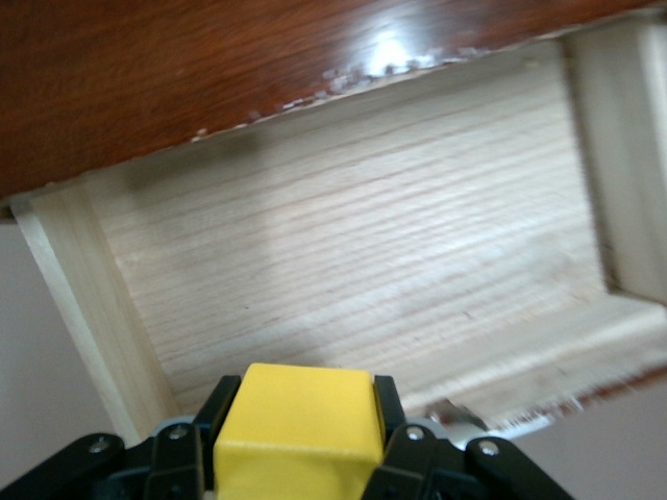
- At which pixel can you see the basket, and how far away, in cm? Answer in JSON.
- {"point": null, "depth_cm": null}
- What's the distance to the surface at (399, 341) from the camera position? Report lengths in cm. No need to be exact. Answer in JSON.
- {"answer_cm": 26}
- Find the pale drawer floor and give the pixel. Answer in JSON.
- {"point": [374, 271]}
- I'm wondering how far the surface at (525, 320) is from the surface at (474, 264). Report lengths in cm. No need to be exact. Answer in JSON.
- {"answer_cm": 5}
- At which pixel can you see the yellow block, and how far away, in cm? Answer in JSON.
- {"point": [301, 421], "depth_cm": 12}
